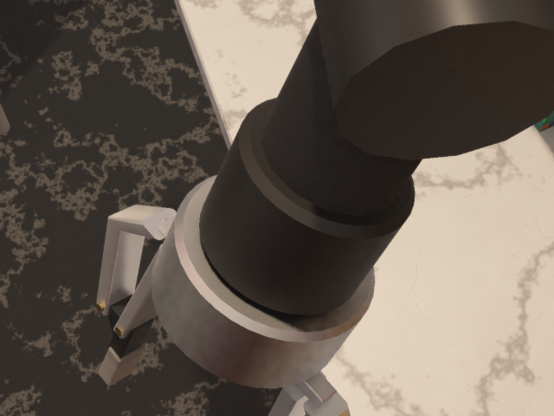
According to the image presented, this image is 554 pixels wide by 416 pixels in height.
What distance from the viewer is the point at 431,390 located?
717 mm

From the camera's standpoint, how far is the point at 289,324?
0.33 m

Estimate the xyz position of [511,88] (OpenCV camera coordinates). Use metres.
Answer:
(0.063, -0.032, 0.252)

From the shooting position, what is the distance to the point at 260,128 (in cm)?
31.2

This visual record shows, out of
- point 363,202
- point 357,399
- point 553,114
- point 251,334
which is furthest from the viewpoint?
point 553,114

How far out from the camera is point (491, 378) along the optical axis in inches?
28.44

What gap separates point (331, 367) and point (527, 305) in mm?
167

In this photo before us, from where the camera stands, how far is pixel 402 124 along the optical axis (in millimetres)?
261

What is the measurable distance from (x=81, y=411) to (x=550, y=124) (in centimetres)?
90.0

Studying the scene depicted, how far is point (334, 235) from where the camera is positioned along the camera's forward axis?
0.972 ft

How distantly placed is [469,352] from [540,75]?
512 mm

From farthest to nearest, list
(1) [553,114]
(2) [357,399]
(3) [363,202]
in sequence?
(1) [553,114], (2) [357,399], (3) [363,202]

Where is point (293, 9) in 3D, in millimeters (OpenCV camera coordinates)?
(15, -186, 875)

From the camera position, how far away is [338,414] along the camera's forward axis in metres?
0.36

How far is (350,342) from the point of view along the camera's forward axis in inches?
28.83

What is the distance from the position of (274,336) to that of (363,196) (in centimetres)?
6.3

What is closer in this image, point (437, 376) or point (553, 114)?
point (437, 376)

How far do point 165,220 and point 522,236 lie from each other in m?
0.46

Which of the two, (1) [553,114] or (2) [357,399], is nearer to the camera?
(2) [357,399]

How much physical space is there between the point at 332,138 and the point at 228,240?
6.0cm

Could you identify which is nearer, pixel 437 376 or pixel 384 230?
pixel 384 230

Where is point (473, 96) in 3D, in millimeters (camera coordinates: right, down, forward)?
(53, -30, 253)

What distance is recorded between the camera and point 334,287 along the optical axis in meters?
0.32
